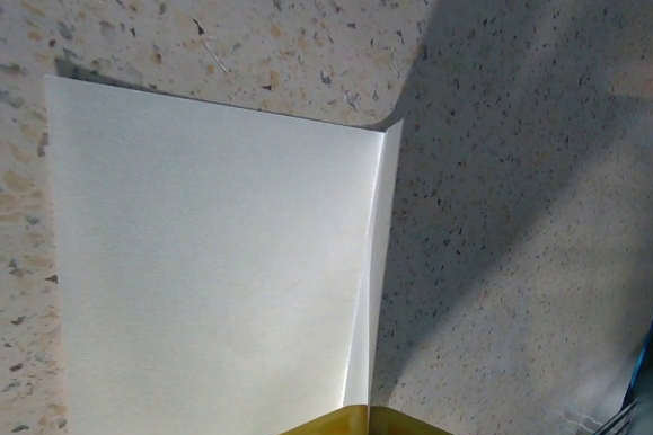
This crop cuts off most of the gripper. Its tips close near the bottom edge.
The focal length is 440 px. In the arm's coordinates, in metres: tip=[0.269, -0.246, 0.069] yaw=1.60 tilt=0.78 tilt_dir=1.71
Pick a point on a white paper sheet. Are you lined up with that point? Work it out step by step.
White paper sheet: pixel (221, 231)
Where the gripper would land if lowered straight down: (233, 332)
Error right in the image ≈ 0.001 m
Error up in the image ≈ 0.031 m
Image right, in the arm's axes = (cos(yaw), sin(yaw)) = (cos(1.60), sin(1.60)) = (-0.029, 1.000)
Image up, in the arm's axes = (-sin(yaw), cos(yaw)) = (-1.000, -0.029)
Move = error right * image right + error up * image up = 0.001 * (-0.029, 1.000) + 0.031 * (-1.000, -0.029) = (-0.031, 0.000) m
Target = tip + move = (0.269, -0.246) + (-0.031, 0.000) = (0.238, -0.246) m
Distance to move = sqrt((-0.031)^2 + 0.000^2) = 0.031 m
Lined up (within 0.02 m)? 0.031 >= 0.02, so no
